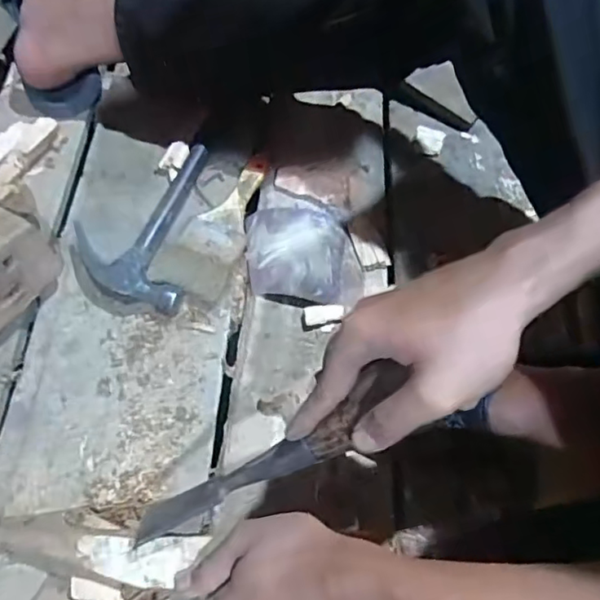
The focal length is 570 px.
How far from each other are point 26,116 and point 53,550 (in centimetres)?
47.6

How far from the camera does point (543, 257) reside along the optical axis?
0.986 feet

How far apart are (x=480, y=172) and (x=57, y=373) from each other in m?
0.499

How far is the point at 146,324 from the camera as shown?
0.540 metres

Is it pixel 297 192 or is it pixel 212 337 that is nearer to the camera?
pixel 212 337

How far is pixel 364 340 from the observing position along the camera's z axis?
1.065ft

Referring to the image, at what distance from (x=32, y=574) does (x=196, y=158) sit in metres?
0.409

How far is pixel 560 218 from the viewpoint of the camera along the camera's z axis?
315 mm

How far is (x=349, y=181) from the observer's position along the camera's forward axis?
61.6 centimetres

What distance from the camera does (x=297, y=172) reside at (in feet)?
2.029

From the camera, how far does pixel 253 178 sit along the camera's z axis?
2.014 feet

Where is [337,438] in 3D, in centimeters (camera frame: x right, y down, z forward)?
(2.3, 8.6, 35.6)

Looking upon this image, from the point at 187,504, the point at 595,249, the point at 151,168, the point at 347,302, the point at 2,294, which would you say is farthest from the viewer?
the point at 151,168

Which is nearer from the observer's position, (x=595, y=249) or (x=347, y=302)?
(x=595, y=249)

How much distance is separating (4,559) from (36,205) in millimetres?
337

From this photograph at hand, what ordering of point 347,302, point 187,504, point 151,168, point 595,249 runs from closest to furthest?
point 595,249 → point 187,504 → point 347,302 → point 151,168

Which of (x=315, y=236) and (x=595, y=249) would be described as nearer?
(x=595, y=249)

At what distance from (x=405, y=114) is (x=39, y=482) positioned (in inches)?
21.81

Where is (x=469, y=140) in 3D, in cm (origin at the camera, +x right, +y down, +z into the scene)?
(20.1, -18.9, 67.6)

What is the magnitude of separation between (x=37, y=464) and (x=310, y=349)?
0.254 m

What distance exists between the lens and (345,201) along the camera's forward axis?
612 millimetres

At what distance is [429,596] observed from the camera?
0.303 metres

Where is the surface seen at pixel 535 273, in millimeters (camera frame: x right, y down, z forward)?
(124, -14, 300)
